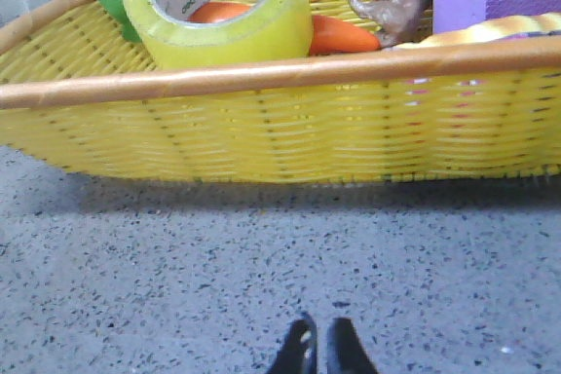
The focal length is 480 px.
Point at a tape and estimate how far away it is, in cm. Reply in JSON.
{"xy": [229, 29], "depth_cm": 26.7}
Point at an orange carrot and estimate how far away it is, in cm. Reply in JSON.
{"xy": [336, 37], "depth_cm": 32.8}
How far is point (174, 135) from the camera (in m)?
0.197
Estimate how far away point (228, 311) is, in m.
0.179
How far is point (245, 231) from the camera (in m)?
0.214
